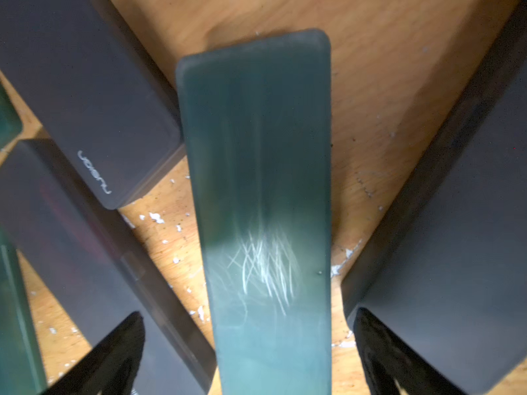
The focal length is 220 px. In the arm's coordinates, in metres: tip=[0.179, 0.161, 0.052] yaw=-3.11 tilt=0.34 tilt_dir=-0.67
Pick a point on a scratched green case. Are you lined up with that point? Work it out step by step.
Scratched green case: pixel (259, 171)
Going straight down, the gripper lands at: (263, 292)
Error right in the image ≈ -0.004 m
Error up in the image ≈ 0.058 m
Image right, in the arm's axes = (cos(yaw), sin(yaw)) = (cos(-3.11), sin(-3.11)) = (-1.000, -0.032)
Image up, in the arm's axes = (-sin(yaw), cos(yaw)) = (0.032, -1.000)
Move = error right × image right + error up × image up = -0.004 × (-1.000, -0.032) + 0.058 × (0.032, -1.000) = (0.006, -0.058) m
New position = tip + move = (0.179, 0.161) + (0.006, -0.058) = (0.185, 0.103) m
Length of the move = √(0.006² + (-0.058)²) = 0.058 m
Lined up (within 0.02 m)? 0.058 ≥ 0.02, so no
